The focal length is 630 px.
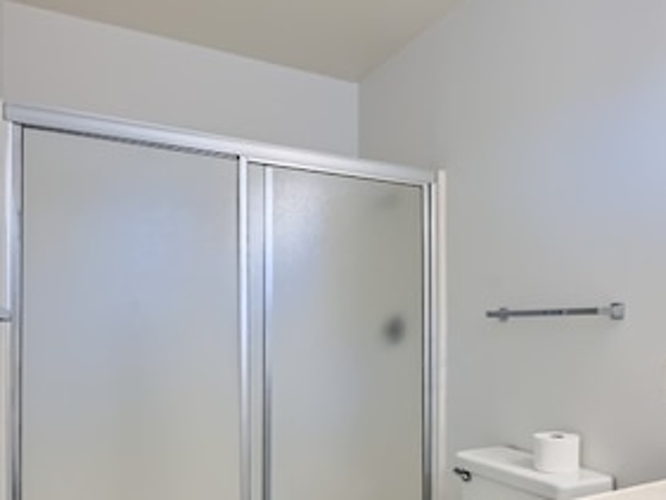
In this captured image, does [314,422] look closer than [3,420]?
No

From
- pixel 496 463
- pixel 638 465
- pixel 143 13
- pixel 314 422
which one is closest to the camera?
pixel 638 465

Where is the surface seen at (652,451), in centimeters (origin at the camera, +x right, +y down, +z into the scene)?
(84, 53, 148)

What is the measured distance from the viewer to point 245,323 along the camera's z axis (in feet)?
7.58

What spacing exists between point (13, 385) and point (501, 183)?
163 centimetres

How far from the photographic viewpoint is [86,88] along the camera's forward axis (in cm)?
288

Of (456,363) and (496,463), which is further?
(456,363)

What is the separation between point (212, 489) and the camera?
2187 mm

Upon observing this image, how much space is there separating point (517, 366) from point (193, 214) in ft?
3.96

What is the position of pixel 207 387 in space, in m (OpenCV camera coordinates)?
(-0.40, 0.48, 2.24)

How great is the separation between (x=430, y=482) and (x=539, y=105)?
150cm

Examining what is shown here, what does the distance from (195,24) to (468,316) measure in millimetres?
1632

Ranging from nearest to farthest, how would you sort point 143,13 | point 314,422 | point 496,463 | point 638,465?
point 638,465
point 496,463
point 314,422
point 143,13

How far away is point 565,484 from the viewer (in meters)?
1.55

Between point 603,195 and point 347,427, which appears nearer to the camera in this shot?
point 603,195

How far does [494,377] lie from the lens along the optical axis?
7.10 ft

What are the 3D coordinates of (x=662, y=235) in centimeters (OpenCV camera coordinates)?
(86, -4, 152)

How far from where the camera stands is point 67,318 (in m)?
2.10

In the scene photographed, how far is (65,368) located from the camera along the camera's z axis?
2.08 meters

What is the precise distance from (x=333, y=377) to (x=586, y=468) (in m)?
1.04

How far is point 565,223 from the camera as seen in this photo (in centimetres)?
186

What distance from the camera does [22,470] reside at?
1.99 m

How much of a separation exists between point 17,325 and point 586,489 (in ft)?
5.53
